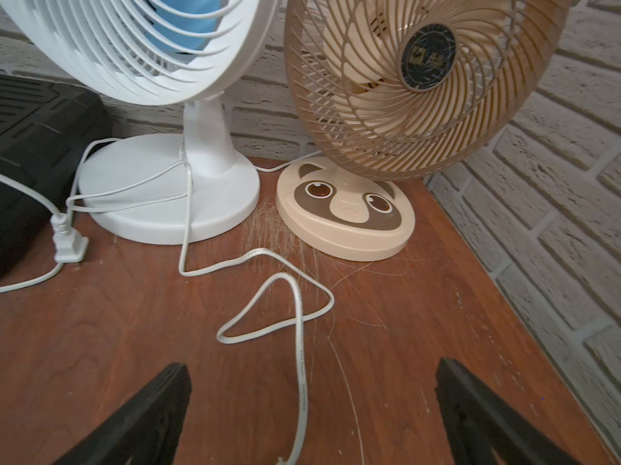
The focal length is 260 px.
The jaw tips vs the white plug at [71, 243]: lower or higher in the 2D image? Lower.
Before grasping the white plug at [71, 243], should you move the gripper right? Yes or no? No.
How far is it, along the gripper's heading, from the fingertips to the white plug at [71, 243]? About 14.1cm.
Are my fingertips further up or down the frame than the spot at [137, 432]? Up.
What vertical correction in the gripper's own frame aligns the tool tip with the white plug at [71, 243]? Down: 2.7cm.
